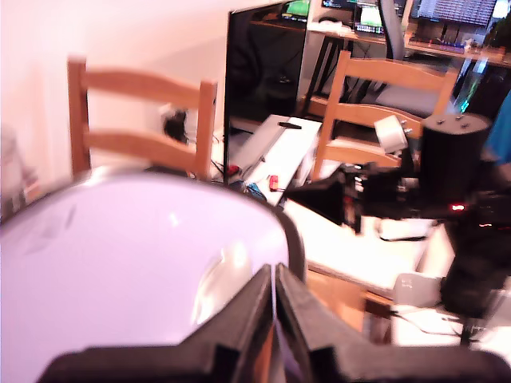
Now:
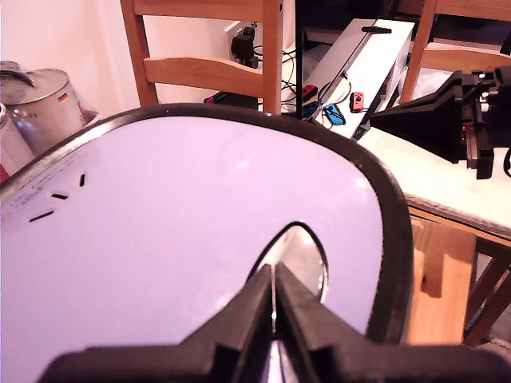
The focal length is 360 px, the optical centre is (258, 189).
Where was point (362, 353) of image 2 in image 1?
on the gripper
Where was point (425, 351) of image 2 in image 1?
on the gripper
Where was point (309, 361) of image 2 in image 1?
on the gripper
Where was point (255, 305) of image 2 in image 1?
on the gripper
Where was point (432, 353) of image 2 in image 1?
on the gripper
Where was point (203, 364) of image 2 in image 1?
on the gripper
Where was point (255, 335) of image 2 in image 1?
on the gripper
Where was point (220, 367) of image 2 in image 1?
on the gripper
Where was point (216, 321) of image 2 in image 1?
on the gripper
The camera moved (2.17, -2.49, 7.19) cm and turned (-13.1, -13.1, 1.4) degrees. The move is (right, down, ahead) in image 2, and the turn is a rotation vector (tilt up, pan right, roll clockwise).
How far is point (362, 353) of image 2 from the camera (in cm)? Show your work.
Match in image 1: it moves with the camera, so can't triangulate
Depth by eye ≈ 5.5 cm
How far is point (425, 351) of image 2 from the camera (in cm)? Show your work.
Match in image 1: it moves with the camera, so can't triangulate
Depth by eye ≈ 5.5 cm
